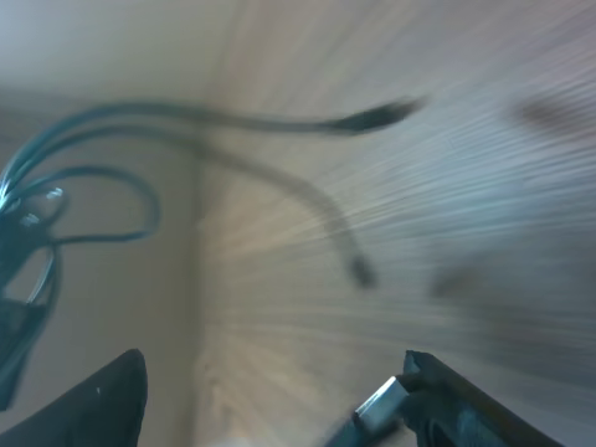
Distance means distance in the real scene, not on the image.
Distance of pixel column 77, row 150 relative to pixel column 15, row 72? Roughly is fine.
19 cm
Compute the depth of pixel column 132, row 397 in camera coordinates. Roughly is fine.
8 cm
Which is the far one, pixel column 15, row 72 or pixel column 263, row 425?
pixel column 15, row 72
